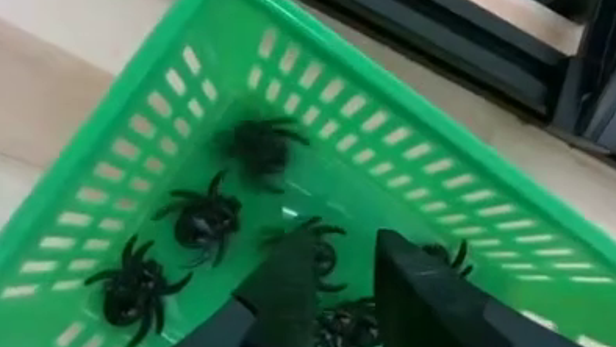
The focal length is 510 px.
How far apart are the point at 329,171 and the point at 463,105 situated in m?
0.055

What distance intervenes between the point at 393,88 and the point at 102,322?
0.111 metres

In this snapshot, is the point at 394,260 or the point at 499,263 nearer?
the point at 394,260

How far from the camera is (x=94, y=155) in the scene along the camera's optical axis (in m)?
0.113

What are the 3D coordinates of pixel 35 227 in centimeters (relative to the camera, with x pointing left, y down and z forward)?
(5.9, 1.2, 10.9)

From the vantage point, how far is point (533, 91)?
170 mm

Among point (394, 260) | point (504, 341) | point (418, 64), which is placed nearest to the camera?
point (504, 341)

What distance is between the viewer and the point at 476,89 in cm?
18.2

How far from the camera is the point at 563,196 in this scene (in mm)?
187

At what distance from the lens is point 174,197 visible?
6.40 inches

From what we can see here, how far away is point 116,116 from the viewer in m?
0.111

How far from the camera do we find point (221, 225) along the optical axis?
16.4cm

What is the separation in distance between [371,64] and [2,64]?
0.396 ft

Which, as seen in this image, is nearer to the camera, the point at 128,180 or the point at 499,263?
the point at 128,180

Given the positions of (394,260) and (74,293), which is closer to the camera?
(394,260)

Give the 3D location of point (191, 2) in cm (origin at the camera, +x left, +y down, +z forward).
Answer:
(2.6, -3.8, 11.4)

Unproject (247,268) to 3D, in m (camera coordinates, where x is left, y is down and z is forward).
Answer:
(0.020, 0.031, 0.166)

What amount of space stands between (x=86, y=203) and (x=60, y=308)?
0.039 m

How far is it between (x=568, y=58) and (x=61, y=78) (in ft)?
0.549

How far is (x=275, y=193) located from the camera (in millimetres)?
169

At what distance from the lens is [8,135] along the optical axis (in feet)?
0.528

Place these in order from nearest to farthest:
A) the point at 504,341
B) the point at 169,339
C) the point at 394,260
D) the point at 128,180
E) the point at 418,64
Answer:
the point at 504,341 → the point at 394,260 → the point at 128,180 → the point at 169,339 → the point at 418,64

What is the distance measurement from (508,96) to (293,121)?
0.243ft
